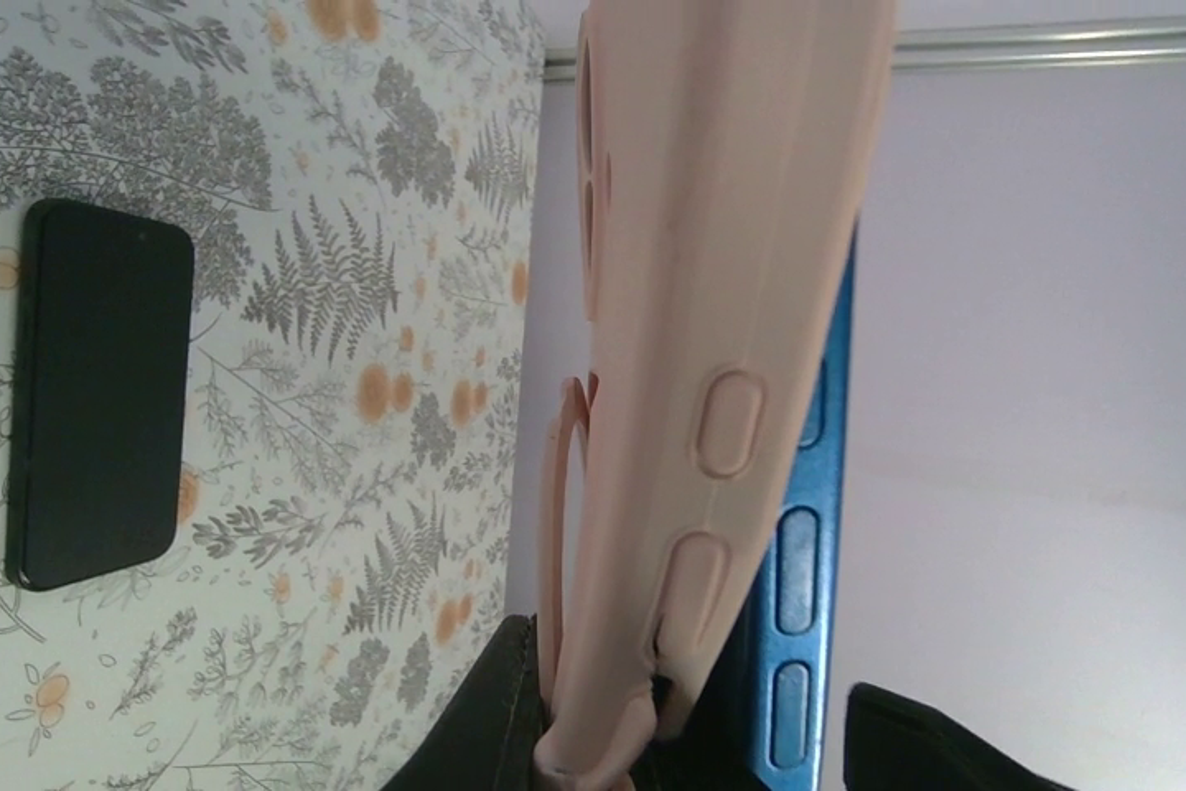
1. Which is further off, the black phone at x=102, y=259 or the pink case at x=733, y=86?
The black phone.
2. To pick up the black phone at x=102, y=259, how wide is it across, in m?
~0.068 m.
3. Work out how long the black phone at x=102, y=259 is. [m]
~0.146 m.
